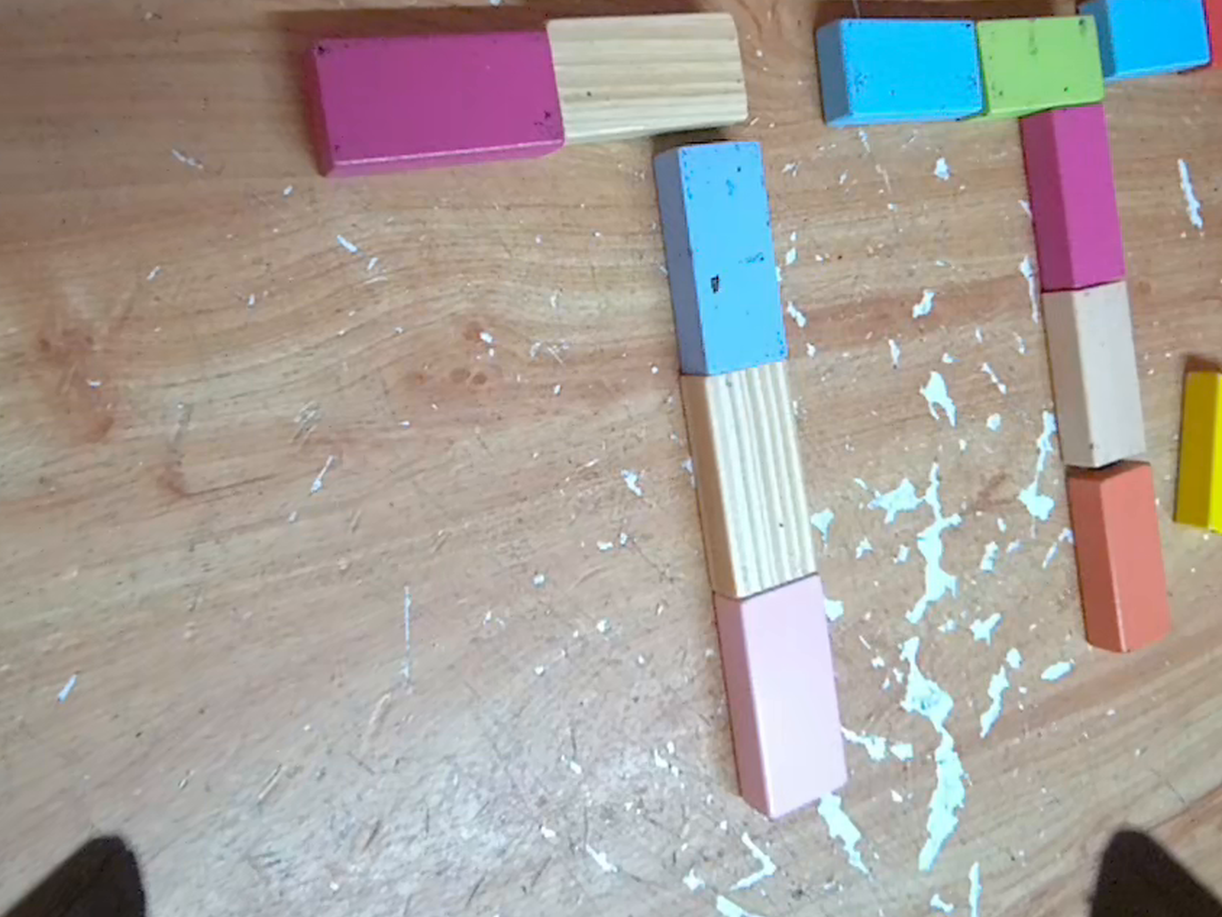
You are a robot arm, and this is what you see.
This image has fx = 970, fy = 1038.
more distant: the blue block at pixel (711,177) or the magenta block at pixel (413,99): blue block
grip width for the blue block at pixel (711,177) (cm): 3.1
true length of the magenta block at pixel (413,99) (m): 0.061
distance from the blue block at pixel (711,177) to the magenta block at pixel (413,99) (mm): 86
